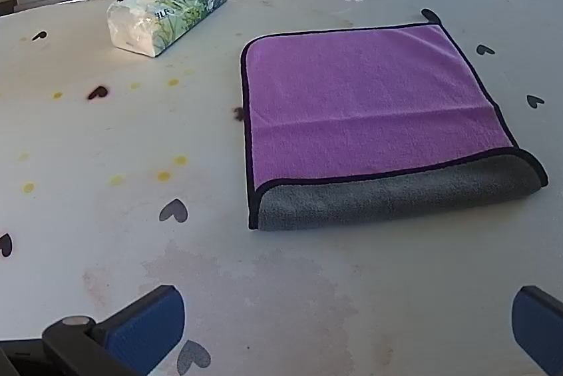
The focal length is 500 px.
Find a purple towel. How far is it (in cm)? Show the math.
Position in the image: (362, 123)
Opposite edges: (245, 134), (500, 113)
Size in the image = √((500 − 245)² + (134 − 113)²) = 256 px
Physical size ≈ 29.4 cm
Distance = focal length × physical size / size in the image = 500 × 29.4 / 256 = 57.4 cm
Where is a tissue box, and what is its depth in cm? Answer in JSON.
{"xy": [148, 20], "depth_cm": 57.8}
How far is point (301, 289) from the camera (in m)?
0.412
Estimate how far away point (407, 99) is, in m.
0.576
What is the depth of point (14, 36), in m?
0.658
